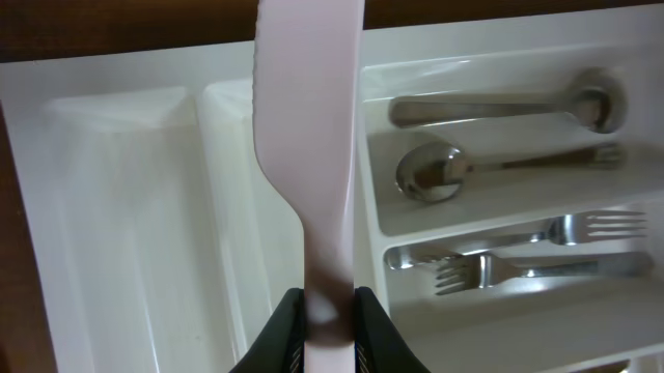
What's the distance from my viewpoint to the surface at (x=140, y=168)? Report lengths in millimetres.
218 millimeters
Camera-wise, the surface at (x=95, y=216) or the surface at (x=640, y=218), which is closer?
The surface at (x=95, y=216)
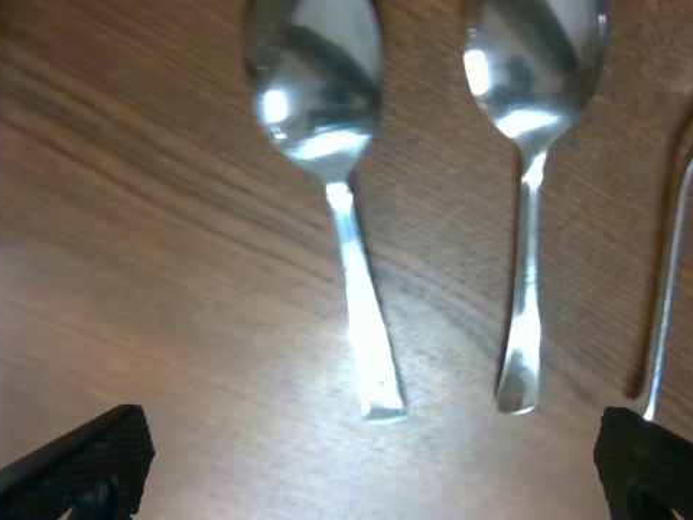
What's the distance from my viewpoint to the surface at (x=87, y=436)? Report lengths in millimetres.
79 millimeters
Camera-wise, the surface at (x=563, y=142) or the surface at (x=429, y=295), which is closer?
The surface at (x=563, y=142)
